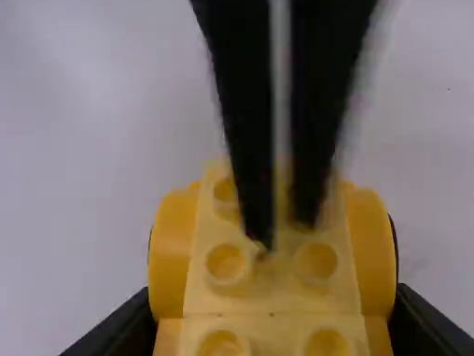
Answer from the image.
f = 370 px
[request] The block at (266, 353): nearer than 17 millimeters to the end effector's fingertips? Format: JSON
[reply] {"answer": false}
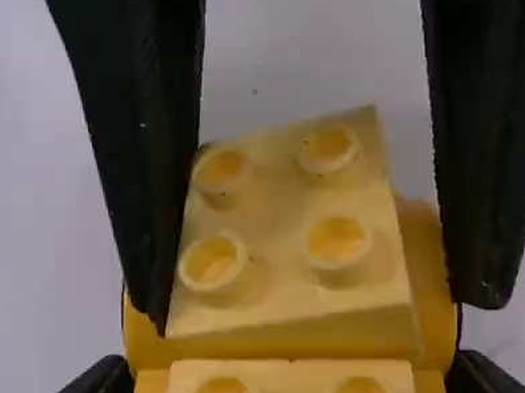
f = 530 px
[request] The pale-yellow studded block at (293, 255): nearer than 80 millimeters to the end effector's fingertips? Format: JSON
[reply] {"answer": true}
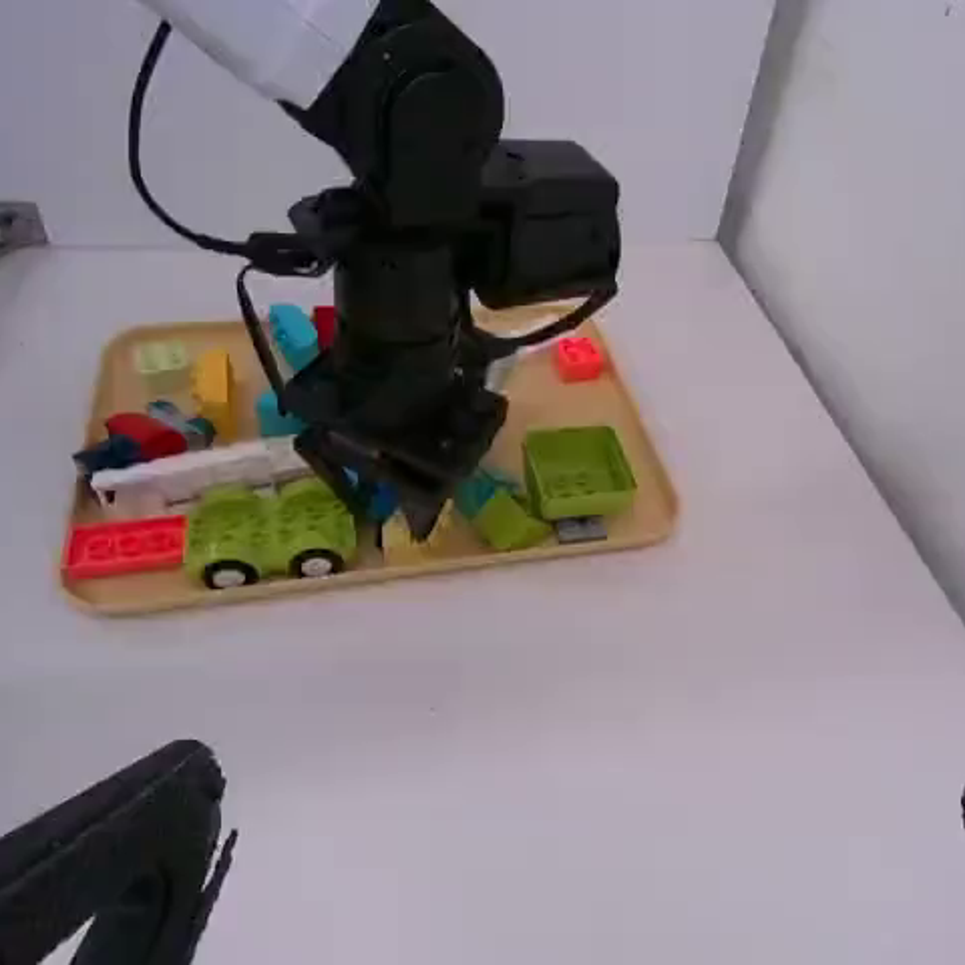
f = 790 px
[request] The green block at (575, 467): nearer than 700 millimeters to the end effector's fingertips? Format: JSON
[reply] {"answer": true}
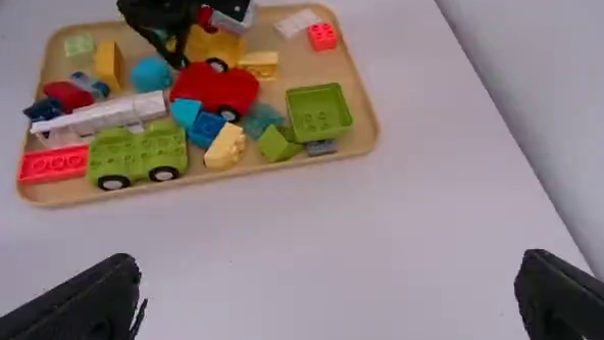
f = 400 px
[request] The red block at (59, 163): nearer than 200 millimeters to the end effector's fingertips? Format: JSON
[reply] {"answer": false}
